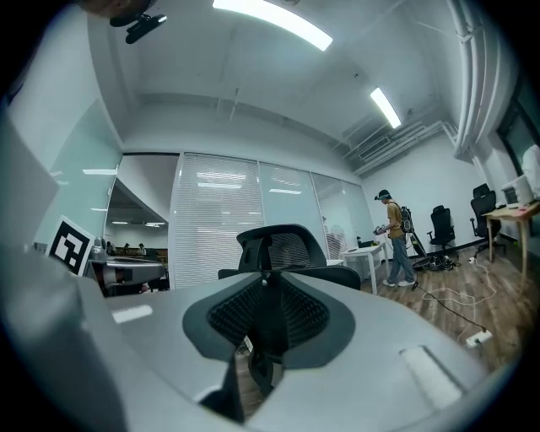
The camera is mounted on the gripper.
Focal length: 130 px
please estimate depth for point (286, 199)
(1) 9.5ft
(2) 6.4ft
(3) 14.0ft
2
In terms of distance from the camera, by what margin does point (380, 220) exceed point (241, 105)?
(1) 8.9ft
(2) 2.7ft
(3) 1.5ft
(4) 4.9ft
2
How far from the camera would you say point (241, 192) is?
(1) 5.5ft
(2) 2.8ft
1
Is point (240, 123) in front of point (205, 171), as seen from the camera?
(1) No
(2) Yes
1
